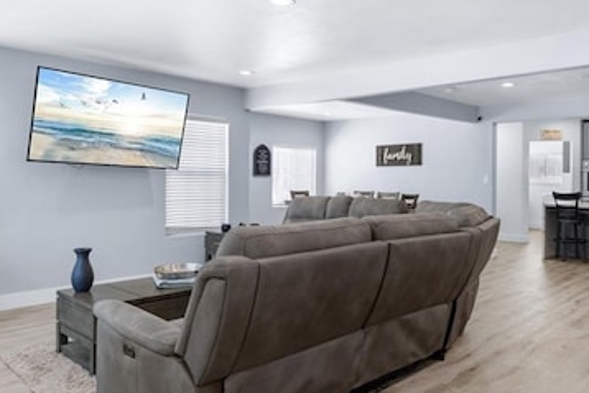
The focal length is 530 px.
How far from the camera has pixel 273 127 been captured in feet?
30.1

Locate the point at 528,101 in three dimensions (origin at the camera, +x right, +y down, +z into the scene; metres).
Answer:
(3.56, -1.45, 7.70)

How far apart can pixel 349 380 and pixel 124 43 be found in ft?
11.5

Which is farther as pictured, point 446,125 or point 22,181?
point 446,125

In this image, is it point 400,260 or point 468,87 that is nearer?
point 400,260

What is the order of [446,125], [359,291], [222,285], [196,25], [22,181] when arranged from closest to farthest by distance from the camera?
[222,285] → [359,291] → [196,25] → [22,181] → [446,125]

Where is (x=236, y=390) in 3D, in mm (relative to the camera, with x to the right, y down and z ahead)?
(-243, 830, 2330)

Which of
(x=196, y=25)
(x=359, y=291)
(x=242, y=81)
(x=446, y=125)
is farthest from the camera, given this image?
(x=446, y=125)

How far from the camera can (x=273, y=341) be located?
2.36 m

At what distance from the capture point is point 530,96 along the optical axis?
726cm

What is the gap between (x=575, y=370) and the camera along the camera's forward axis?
3371 millimetres

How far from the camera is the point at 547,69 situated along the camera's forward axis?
4247 millimetres

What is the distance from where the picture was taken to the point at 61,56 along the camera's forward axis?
17.6ft

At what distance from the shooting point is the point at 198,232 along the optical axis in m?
6.70

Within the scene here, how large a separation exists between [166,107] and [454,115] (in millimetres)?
4506

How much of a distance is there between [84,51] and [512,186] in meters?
8.26

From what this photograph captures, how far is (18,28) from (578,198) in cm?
740

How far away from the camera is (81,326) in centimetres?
353

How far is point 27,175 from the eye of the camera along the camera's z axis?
5.20m

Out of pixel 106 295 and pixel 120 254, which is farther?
pixel 120 254

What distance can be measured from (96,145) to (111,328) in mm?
3244

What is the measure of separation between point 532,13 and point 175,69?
3737 mm

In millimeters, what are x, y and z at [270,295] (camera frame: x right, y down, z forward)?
(-92, 405, 2217)
